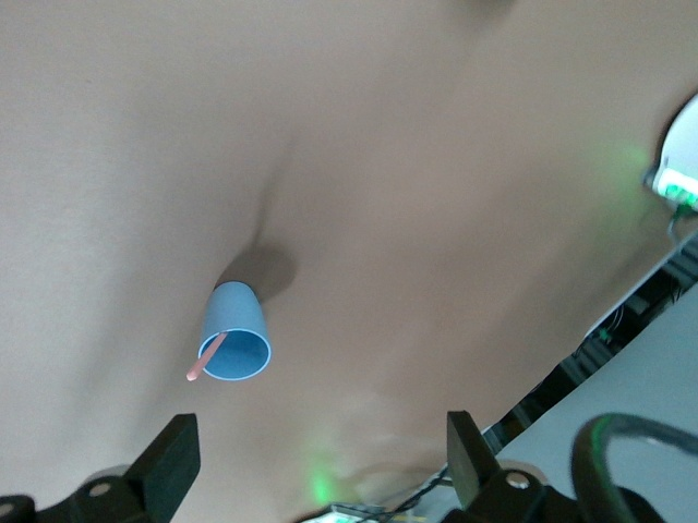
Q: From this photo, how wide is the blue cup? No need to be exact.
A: Around 67 mm, I'd say.
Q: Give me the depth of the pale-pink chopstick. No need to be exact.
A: That's 398 mm.
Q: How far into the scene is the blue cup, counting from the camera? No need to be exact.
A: The depth is 465 mm.
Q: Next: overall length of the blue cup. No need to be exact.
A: 118 mm or so.
